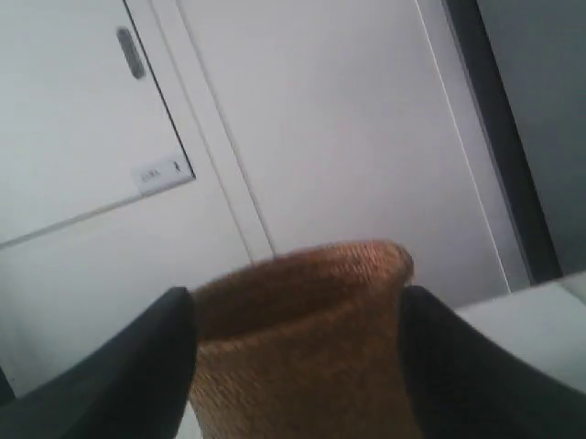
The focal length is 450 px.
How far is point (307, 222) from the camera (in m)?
1.22
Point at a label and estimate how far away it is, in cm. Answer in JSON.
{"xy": [159, 172], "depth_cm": 122.4}
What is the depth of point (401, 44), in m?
1.10
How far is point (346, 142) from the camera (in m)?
1.16
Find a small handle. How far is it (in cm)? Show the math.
Location: (130, 53)
Endpoints: (120, 27), (140, 78)
Apparent size = √((140 − 120)² + (78 − 27)²) = 55 px
True size ≈ 13.3 cm
Depth = focal length × true size / apparent size = 450 × 13.3 / 55 = 108.8 cm
